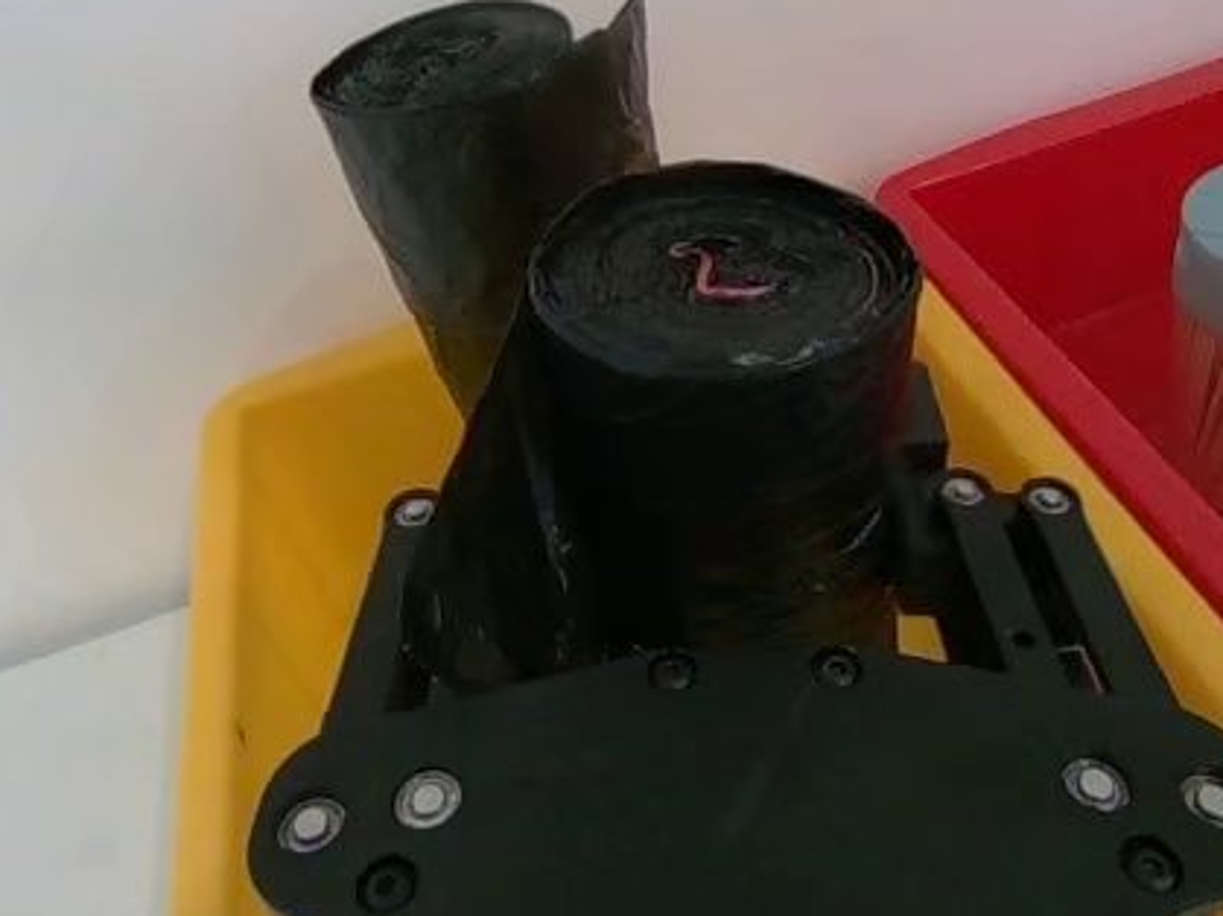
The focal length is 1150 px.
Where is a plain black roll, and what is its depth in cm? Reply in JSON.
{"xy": [462, 150], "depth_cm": 19.8}
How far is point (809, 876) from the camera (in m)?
0.096
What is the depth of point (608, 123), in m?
0.210
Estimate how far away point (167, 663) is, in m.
0.313
